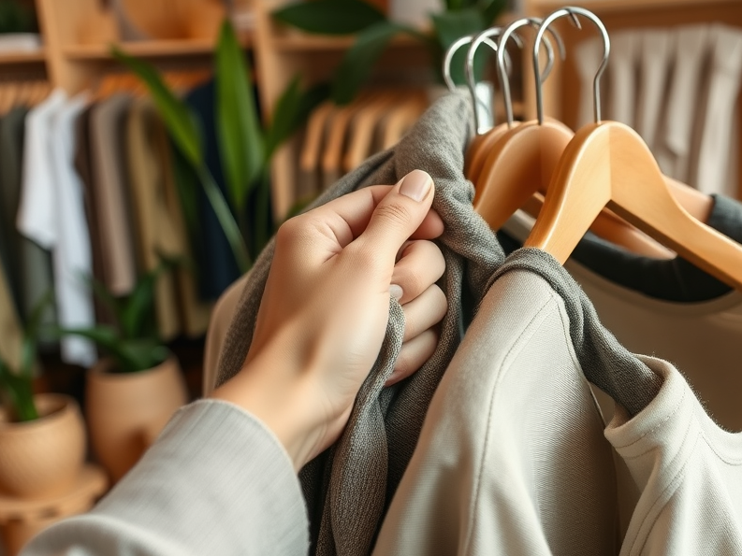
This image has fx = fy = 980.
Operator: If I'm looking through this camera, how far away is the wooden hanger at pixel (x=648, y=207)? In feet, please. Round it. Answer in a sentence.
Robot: The camera depth at the wooden hanger at pixel (x=648, y=207) is 3 feet.
